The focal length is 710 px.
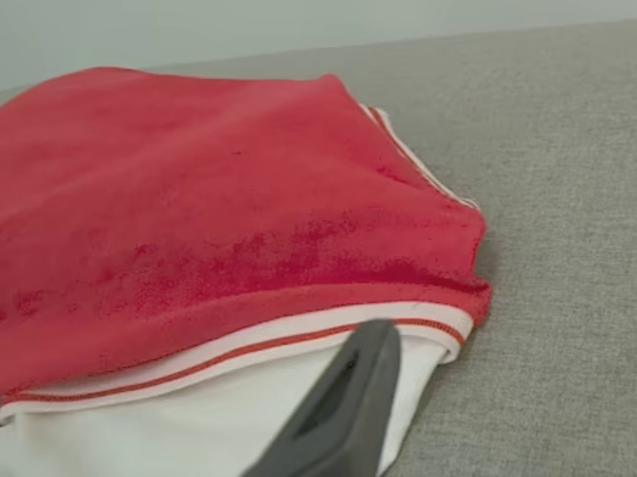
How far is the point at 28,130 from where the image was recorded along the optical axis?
1.126ft

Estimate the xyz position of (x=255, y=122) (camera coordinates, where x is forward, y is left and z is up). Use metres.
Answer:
(0.274, 0.021, 0.042)

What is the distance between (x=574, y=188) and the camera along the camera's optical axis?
0.851 ft

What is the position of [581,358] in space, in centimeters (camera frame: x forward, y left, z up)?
(19.9, -7.6, -3.6)

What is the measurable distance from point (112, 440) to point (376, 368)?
16.7 cm

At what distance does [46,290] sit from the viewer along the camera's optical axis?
11.20 inches

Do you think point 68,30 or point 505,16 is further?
point 68,30

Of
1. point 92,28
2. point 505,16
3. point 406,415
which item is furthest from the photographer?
point 92,28

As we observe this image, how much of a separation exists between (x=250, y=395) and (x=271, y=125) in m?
0.096

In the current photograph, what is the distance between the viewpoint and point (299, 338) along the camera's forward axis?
0.234 m

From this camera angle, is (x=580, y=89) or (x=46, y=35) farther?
(x=46, y=35)

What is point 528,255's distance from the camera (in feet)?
0.792

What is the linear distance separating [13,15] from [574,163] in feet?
2.976

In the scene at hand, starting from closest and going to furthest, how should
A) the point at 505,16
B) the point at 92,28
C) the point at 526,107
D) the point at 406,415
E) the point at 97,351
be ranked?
the point at 406,415 → the point at 97,351 → the point at 526,107 → the point at 505,16 → the point at 92,28

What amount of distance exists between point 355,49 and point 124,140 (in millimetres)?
215

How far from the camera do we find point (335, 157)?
0.854 ft

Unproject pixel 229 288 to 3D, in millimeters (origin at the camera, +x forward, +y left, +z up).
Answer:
(259, 28, -17)

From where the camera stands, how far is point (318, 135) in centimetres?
26.7

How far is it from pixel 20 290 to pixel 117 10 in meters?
0.711

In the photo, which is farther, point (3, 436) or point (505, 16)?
point (505, 16)

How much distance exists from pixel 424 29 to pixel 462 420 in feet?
2.003

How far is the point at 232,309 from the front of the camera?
25.0 centimetres

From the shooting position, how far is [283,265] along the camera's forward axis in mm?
251
